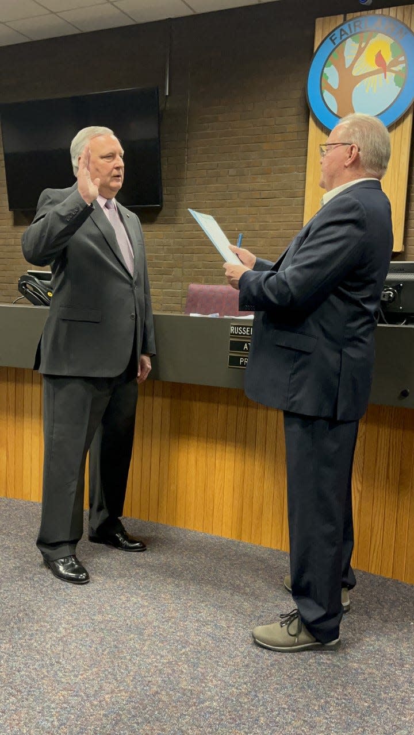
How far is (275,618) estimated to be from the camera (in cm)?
185

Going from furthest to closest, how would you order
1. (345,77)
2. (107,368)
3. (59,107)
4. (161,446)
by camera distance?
(59,107) > (345,77) > (161,446) > (107,368)

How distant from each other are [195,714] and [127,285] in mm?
1340

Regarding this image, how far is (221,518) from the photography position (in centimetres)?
251

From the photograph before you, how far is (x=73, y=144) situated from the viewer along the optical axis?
6.75 ft

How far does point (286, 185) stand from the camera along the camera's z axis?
16.5ft

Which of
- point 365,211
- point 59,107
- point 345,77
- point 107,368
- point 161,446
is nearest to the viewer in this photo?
point 365,211

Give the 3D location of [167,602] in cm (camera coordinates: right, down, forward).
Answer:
(-12, 74, 192)

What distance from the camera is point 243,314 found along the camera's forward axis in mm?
3355

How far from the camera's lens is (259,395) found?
169 centimetres

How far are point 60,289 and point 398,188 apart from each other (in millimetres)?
3249

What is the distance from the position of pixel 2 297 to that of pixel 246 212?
2676 mm

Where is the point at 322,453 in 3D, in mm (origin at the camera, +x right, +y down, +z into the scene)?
(305, 227, 1617)

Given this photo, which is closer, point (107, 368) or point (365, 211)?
point (365, 211)

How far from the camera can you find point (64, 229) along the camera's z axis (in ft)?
6.13

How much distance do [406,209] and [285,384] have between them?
11.5 feet

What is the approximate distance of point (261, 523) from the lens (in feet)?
7.96

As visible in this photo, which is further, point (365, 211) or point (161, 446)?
point (161, 446)

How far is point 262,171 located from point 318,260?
12.6ft

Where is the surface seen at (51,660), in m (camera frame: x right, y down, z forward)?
(-0.40, 0.74, 1.56)

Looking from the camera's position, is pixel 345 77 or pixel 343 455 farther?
pixel 345 77

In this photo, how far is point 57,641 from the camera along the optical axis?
5.43ft

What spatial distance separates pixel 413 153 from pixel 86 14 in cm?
303
